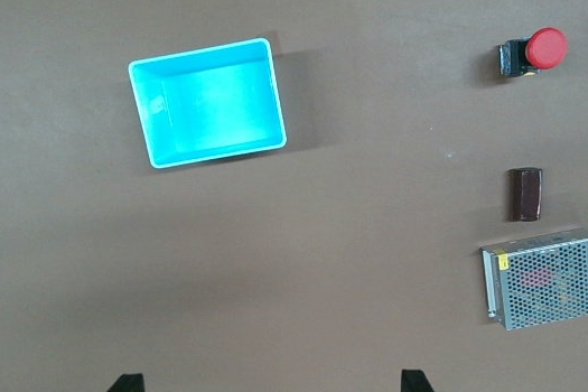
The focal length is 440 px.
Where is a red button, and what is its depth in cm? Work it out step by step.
Location: (547, 49)
Edge pixels: (533, 35), (560, 61)
Size in pixels = √((560 - 533)² + (61 - 35)²) = 37 px
Actual size ≈ 3.8 cm
Distance from the camera = focal length · actual size / size in pixels = 440 · 3.8 / 37 = 45.2 cm
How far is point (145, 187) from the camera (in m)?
0.53
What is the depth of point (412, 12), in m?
0.49
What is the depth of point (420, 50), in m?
0.50
